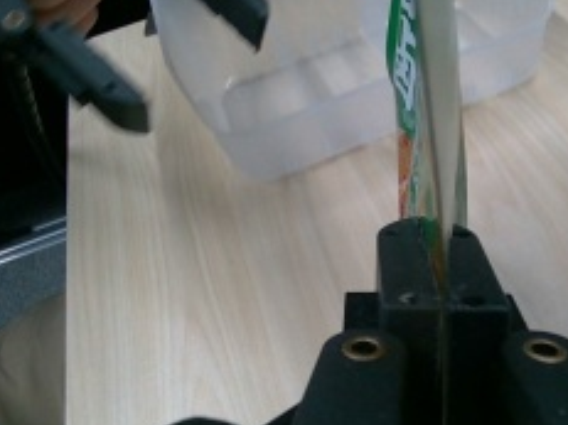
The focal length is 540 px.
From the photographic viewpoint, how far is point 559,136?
12.15 inches

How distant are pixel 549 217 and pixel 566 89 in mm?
113

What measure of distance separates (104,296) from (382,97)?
7.87 inches

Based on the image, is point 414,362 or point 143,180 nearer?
point 414,362

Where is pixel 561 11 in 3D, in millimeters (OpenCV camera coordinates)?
(216, -158, 390)

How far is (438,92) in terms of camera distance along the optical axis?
0.07 meters

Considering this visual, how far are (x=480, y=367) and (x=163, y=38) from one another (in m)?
0.30

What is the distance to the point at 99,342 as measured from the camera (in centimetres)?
30.6

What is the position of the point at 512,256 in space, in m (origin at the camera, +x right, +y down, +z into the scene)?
(0.119, 0.023, 0.265)

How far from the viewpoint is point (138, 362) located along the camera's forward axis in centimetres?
29.0

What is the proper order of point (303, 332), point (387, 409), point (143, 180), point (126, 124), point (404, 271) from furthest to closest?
1. point (143, 180)
2. point (303, 332)
3. point (126, 124)
4. point (404, 271)
5. point (387, 409)

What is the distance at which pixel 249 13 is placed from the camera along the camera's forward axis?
0.21m

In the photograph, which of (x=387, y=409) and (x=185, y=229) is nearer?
(x=387, y=409)

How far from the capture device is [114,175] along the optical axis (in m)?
0.40

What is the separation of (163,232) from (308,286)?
10.9 cm

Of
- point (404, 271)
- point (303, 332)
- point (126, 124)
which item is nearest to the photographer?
point (404, 271)

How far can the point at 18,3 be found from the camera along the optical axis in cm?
18.7

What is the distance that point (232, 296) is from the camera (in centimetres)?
30.1

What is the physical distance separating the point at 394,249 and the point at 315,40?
0.36 m

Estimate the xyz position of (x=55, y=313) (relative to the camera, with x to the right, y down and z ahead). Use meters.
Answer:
(-0.170, 0.076, 0.431)

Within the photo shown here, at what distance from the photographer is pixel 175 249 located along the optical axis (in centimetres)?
33.6

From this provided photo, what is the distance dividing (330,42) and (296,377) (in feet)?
0.91
